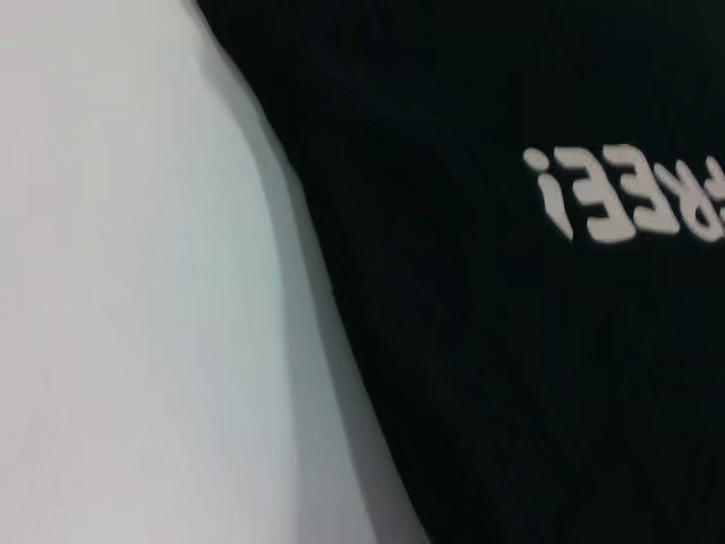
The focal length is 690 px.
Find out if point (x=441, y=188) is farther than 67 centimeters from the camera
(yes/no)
no
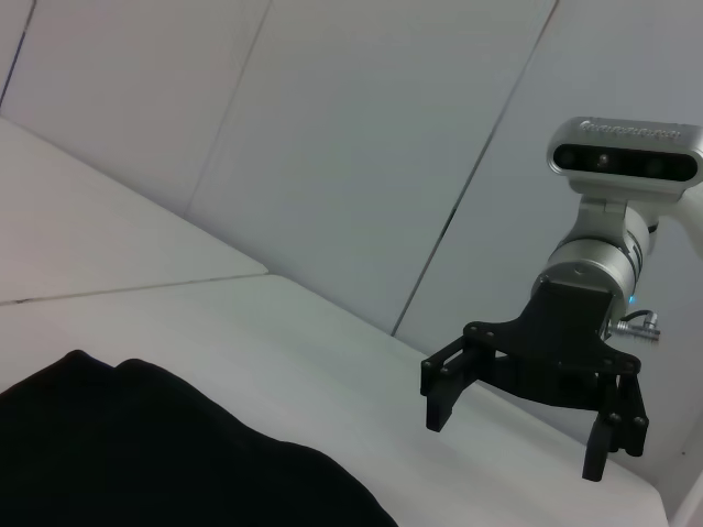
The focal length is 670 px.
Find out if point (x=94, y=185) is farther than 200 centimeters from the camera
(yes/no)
no
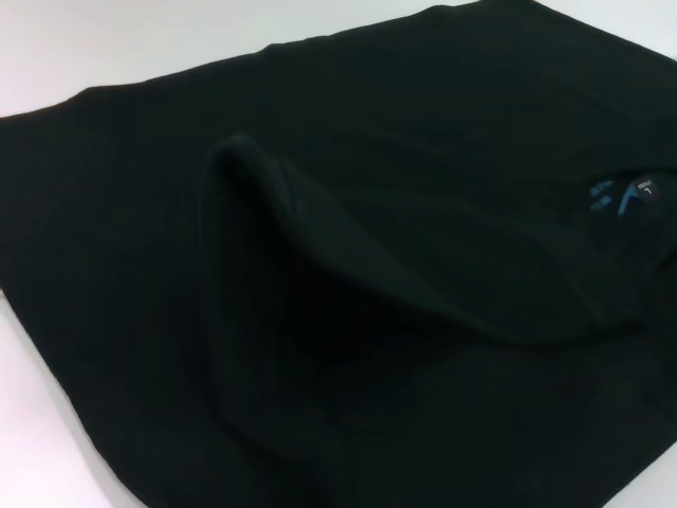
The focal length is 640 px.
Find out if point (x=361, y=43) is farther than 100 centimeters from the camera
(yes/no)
no
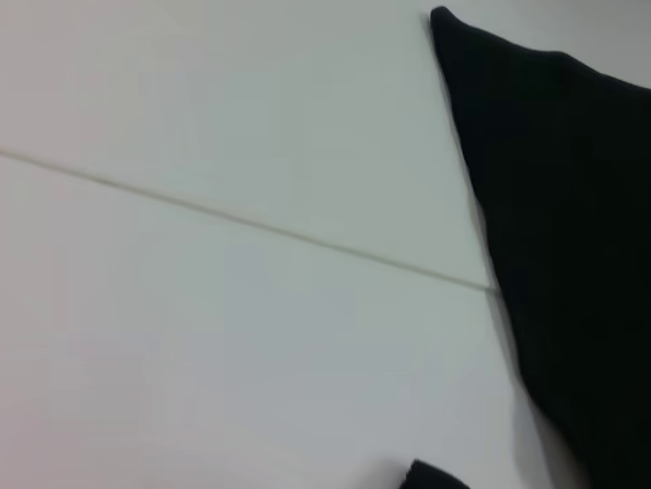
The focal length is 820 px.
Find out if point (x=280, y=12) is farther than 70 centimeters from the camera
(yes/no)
no
